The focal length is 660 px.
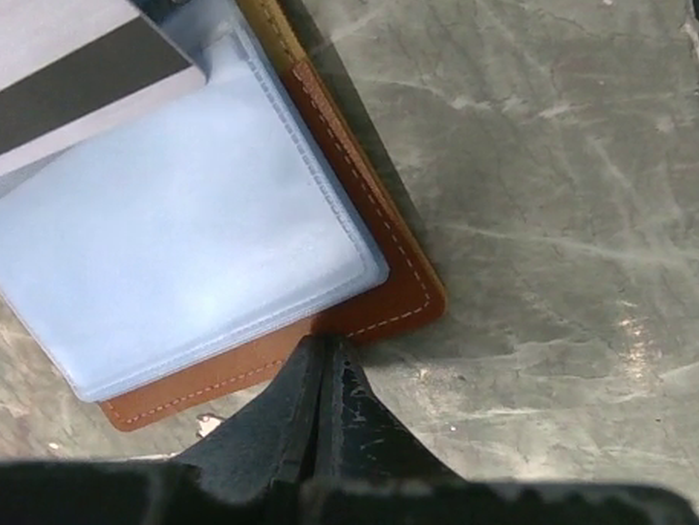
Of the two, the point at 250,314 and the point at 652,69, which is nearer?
the point at 652,69

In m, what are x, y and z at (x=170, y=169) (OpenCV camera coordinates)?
(-0.037, -0.019, 0.136)

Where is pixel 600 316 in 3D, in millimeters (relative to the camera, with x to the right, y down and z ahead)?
(49, 11, 128)

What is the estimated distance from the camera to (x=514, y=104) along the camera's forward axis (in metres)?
0.117

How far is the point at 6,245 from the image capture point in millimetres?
154

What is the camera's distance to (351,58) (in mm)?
124

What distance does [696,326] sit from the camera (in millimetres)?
123

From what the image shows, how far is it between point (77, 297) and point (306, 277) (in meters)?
0.058

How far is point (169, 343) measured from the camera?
153 millimetres

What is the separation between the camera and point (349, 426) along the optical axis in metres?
0.091

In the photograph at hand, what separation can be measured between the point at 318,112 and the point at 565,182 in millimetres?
48

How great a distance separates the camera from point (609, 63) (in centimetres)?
11.0

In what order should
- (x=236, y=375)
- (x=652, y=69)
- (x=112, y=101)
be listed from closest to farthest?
(x=652, y=69)
(x=112, y=101)
(x=236, y=375)

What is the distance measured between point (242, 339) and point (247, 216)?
0.030m

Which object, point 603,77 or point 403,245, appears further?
point 403,245

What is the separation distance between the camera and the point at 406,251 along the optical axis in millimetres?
133

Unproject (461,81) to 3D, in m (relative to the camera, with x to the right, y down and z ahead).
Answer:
(0.020, -0.032, 0.119)

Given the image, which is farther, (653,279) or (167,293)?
(167,293)

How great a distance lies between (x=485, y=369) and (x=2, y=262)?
0.377ft

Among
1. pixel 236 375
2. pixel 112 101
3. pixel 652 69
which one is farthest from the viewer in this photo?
pixel 236 375

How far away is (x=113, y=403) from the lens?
0.591ft

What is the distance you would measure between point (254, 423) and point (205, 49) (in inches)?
2.80
